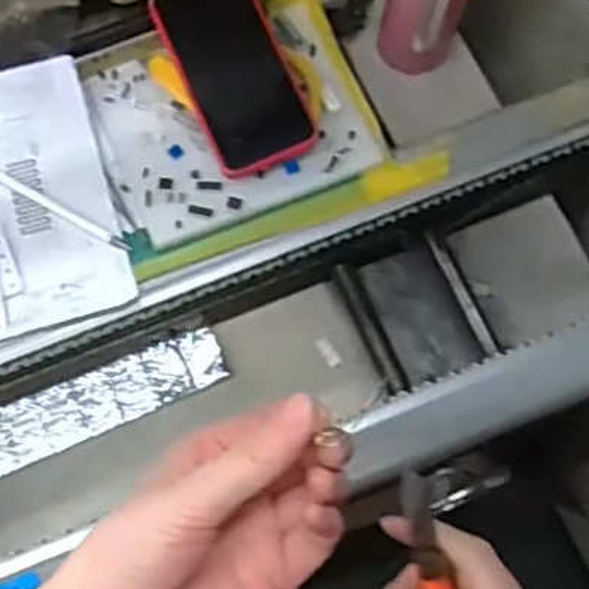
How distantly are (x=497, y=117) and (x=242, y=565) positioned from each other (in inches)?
19.68

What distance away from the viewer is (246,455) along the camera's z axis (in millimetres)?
274

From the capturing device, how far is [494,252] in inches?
30.94

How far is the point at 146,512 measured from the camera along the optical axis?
271 mm

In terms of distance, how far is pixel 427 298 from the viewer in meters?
0.77

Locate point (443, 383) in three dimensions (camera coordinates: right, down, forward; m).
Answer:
(0.106, 0.067, 0.629)

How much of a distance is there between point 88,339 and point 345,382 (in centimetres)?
22.9

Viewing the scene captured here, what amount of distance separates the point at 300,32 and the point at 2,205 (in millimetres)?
272

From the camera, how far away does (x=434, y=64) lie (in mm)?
834

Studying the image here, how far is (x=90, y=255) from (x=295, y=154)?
0.17 m

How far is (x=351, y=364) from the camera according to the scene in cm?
73.3

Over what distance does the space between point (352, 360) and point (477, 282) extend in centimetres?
13.8

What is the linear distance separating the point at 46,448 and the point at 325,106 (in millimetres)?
358

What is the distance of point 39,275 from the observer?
0.62 meters

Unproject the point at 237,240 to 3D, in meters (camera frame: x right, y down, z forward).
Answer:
(-0.045, -0.039, 0.644)

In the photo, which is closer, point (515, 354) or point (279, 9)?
point (515, 354)

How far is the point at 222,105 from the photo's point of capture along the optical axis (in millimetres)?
851

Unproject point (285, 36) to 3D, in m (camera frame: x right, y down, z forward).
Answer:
(-0.010, -0.203, 0.696)

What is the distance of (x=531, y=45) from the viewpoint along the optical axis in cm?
93.0
